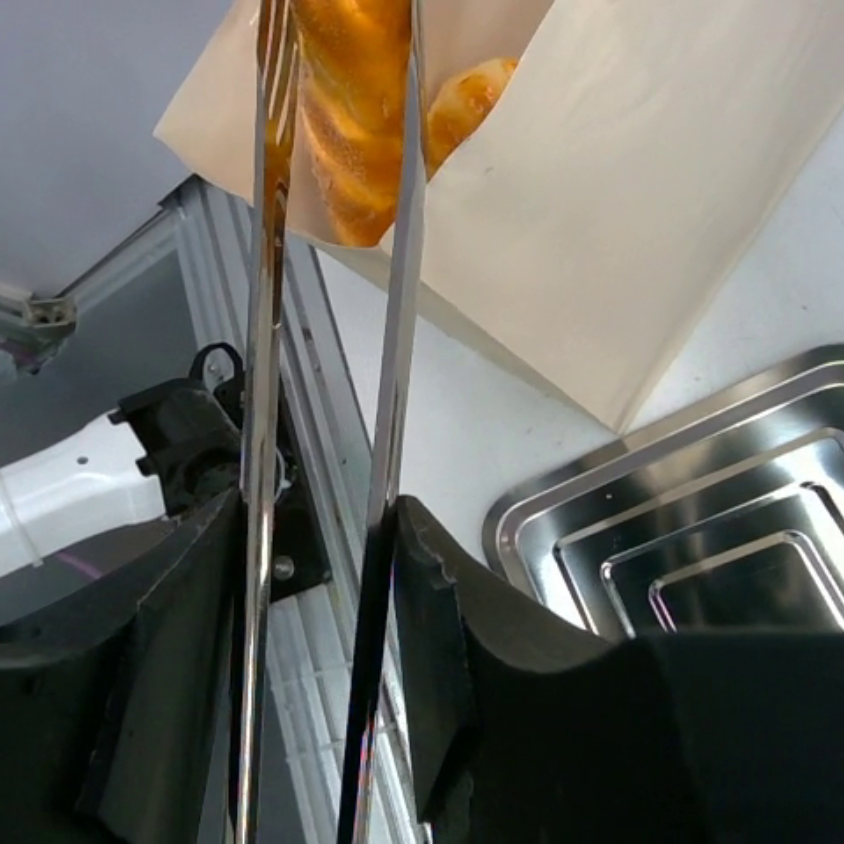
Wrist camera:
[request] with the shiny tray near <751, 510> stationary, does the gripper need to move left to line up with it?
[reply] no
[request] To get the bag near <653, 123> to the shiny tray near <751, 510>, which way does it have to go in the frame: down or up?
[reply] down
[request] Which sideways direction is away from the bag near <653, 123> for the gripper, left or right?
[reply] left
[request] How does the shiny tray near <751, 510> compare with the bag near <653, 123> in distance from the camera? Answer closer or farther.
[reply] farther
